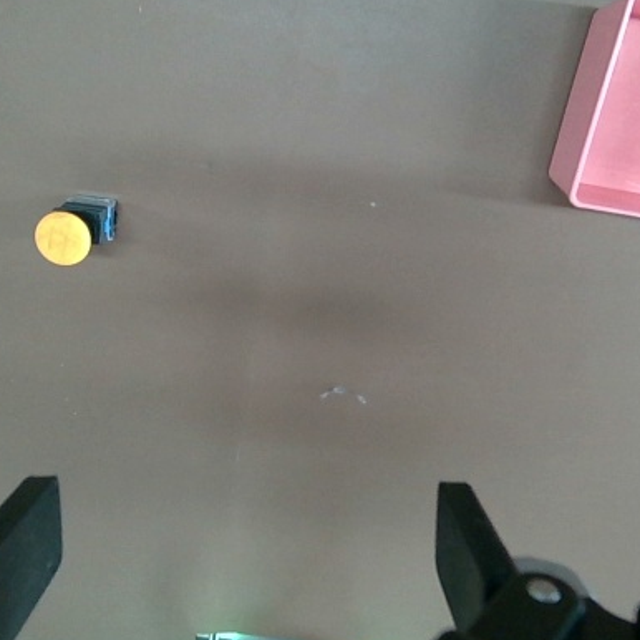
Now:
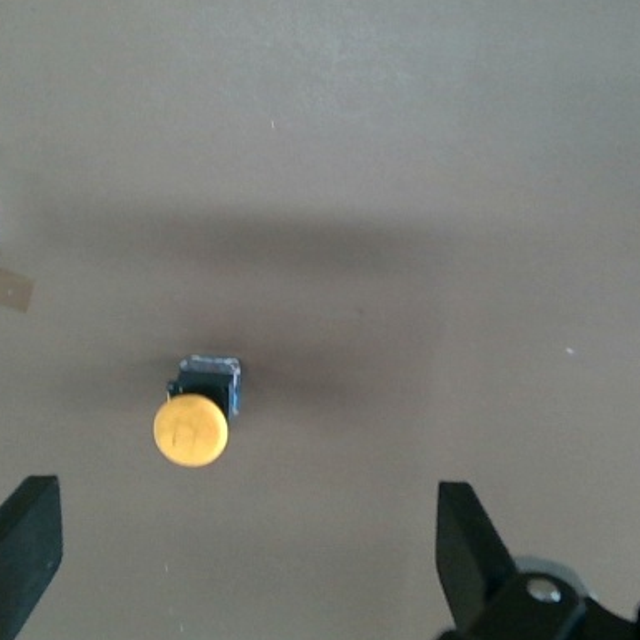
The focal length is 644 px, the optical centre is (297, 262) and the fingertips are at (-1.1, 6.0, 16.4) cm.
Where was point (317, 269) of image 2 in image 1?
[176, 129]
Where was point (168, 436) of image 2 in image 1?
[45, 241]
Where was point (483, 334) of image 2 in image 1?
[305, 187]
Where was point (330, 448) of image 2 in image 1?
[187, 272]
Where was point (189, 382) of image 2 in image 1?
[70, 208]
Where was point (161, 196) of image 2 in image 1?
[53, 65]
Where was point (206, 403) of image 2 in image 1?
[74, 218]
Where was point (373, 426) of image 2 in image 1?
[220, 257]
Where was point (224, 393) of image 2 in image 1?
[96, 218]
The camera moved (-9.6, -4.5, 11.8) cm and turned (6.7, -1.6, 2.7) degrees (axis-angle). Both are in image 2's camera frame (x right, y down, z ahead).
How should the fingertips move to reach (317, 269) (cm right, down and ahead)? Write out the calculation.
Match in image 1: (176, 129)
Lens distortion: small
Without the rotation = (176, 129) rotated by (-6.7, 1.6, -2.7) degrees = (192, 212)
Parallax in x = 192 - 317 = -125 px
Pixels from centre = 192 - 297 = -105 px
Depth = (focal length × move right - pixels from centre × move ahead) / parallax = (644 × (-9.6) - (-105) × 11.8) / (-125) = (-6182.4 - (-1239)) / (-125) = -4943.4 / (-125) = 39.5 cm
Right of the camera = (x - centre x) × depth / focal length = (317 - 297) × 39.5 / 644 = 1.2 cm
Down from the camera = (y - centre y) × depth / focal length = (269 - 262) × 39.5 / 644 = 0.4 cm
Offset = (right, down, depth) - fingertips = (1.2, 0.4, 39.5) - (-1.1, 6.0, 16.4) = (2.3, -5.6, 23.1) cm
Between the fingers? no
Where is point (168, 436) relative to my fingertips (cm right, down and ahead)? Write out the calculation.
Match in image 1: (45, 241)
Lens distortion: small
Without the rotation = (45, 241) rotated by (-6.7, 1.6, -2.7) degrees = (66, 328)
Parallax in y = 328 - 436 = -108 px
Pixels from centre = 328 - 262 = 66 px
Depth = (focal length × move down - pixels from centre × move ahead) / parallax = (644 × (-4.5) - 66 × 11.8) / (-108) = (-2898 - 778.8) / (-108) = -3676.8 / (-108) = 34.0 cm
Right of the camera = (x - centre x) × depth / focal length = (168 - 297) × 34.0 / 644 = -6.8 cm
Down from the camera = (y - centre y) × depth / focal length = (436 - 262) × 34.0 / 644 = 9.2 cm
Offset = (right, down, depth) - fingertips = (-6.8, 9.2, 34.0) - (-1.1, 6.0, 16.4) = (-5.7, 3.2, 17.6) cm
Between the fingers? no
